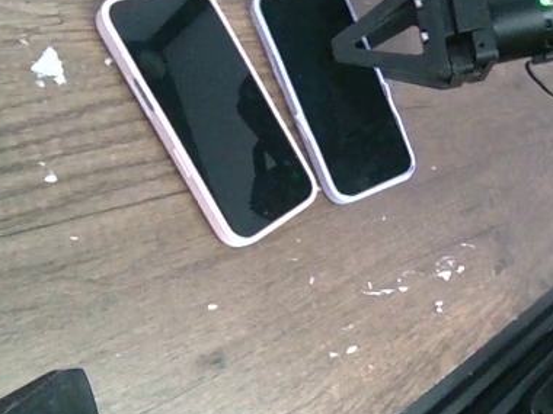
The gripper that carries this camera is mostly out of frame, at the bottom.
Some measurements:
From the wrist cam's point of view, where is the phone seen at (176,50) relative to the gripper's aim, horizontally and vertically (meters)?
0.101 to the left / 0.011 up
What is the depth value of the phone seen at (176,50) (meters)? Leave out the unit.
0.318
